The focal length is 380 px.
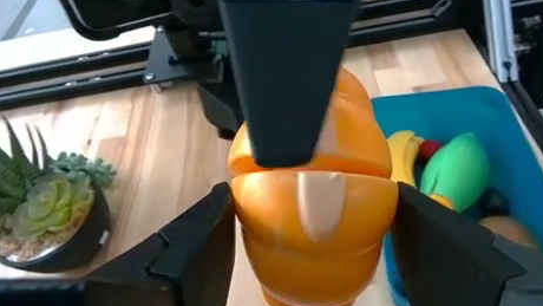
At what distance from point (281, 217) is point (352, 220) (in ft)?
0.052

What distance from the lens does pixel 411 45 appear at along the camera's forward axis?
19.01 inches

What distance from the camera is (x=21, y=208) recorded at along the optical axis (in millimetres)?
342

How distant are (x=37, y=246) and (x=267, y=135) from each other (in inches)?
13.33

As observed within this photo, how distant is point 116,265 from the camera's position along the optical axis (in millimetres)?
64

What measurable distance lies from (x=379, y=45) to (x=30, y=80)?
20.26 inches

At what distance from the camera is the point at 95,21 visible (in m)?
0.148

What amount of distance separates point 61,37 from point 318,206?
0.715m

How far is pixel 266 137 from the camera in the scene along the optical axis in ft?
0.242

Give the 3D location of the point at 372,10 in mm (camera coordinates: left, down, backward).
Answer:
(-140, -199, -519)

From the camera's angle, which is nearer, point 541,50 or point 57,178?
point 57,178

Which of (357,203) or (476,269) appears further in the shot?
(357,203)

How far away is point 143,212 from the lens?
409 mm

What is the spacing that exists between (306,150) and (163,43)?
1.703ft

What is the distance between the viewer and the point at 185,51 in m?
0.501

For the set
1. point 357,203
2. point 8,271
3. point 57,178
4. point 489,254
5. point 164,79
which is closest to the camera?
point 489,254

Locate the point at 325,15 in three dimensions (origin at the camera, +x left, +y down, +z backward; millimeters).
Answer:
(-10, -25, -68)

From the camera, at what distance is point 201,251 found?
0.238 feet

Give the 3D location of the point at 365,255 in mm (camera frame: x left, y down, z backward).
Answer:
(-22, 24, -91)

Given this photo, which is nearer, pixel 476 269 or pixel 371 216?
pixel 476 269

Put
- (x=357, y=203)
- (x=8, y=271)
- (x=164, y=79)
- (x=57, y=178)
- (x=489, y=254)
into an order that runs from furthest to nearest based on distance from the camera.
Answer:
1. (x=164, y=79)
2. (x=8, y=271)
3. (x=57, y=178)
4. (x=357, y=203)
5. (x=489, y=254)

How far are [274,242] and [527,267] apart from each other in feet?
0.163

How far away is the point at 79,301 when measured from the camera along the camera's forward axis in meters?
0.037
